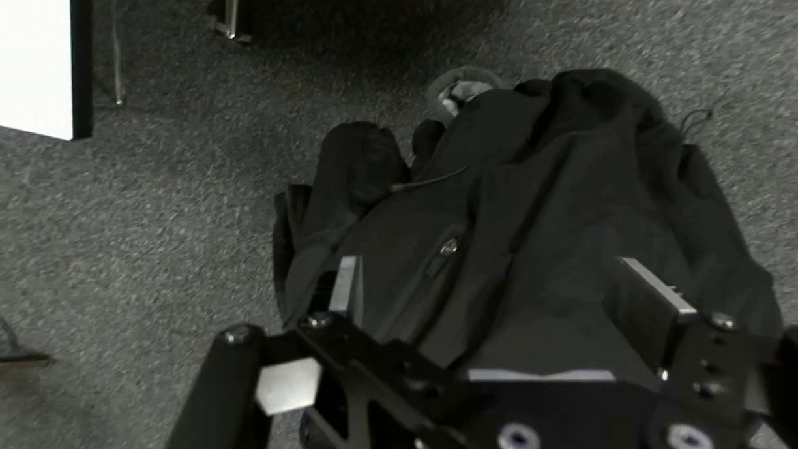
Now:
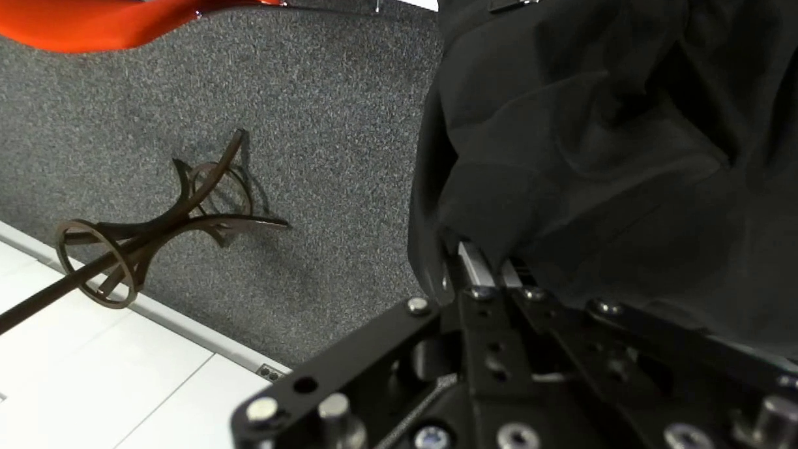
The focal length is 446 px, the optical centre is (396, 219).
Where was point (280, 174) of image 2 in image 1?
[26, 298]
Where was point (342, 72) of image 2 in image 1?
[89, 170]
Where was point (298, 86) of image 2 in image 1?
[34, 191]
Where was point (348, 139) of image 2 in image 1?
[111, 245]
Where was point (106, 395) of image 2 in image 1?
out of view
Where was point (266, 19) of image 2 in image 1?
out of view
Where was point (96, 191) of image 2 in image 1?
out of view
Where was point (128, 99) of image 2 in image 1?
out of view
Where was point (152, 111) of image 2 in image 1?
out of view
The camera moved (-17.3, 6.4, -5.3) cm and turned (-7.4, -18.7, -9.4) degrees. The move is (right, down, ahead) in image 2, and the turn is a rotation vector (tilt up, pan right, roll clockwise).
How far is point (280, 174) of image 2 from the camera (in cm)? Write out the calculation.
Same point in image 1: (26, 298)
Lens distortion: small
Without the rotation = (26, 298) rotated by (7.4, 18.7, 9.4) degrees = (224, 191)
Parallax in x = 224 - 280 = -56 px
Pixels from centre = 224 - 396 = -172 px
Depth = (focal length × move right - pixels from centre × move ahead) / parallax = (446 × (-17.3) - (-172) × (-5.3)) / (-56) = (-7715.8 - 911.6) / (-56) = -8627.4 / (-56) = 154.1 cm
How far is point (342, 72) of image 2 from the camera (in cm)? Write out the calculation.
Same point in image 1: (89, 170)
Lens distortion: small
Without the rotation = (89, 170) rotated by (7.4, 18.7, 9.4) degrees = (278, 89)
Parallax in x = 278 - 342 = -64 px
Pixels from centre = 278 - 396 = -118 px
Depth = (focal length × move right - pixels from centre × move ahead) / parallax = (446 × (-17.3) - (-118) × (-5.3)) / (-64) = (-7715.8 - 625.4) / (-64) = -8341.2 / (-64) = 130.3 cm
